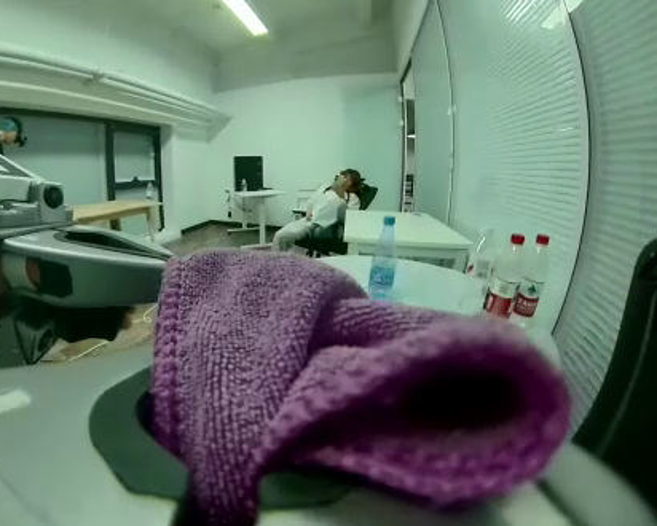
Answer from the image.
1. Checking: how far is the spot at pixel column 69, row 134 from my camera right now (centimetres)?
141.2 cm
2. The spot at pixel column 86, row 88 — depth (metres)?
1.189 m
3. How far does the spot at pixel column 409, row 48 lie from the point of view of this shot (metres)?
2.101 m
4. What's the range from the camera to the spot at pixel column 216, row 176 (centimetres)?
380.1 cm
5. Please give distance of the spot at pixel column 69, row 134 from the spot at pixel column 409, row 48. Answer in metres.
4.117 m
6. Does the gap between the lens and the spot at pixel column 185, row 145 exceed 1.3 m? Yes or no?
Yes
